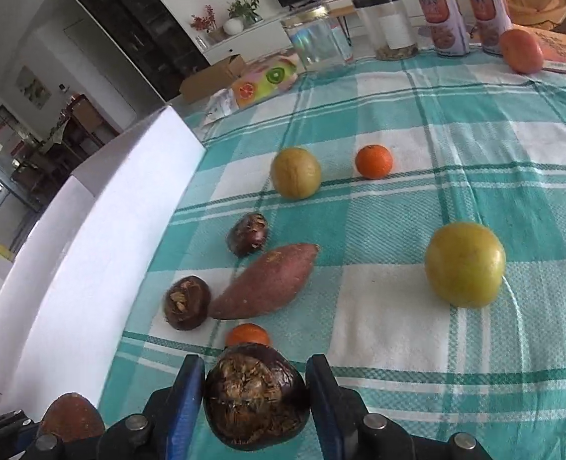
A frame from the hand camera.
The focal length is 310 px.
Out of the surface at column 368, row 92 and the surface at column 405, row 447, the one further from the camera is the surface at column 368, row 92.
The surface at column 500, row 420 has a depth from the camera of 11.1 cm.
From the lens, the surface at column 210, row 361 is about 22.0 cm away.
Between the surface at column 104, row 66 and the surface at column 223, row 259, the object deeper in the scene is the surface at column 104, row 66.
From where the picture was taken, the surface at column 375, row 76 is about 41.8 cm away.
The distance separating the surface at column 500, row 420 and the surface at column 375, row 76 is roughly 45.1 cm.
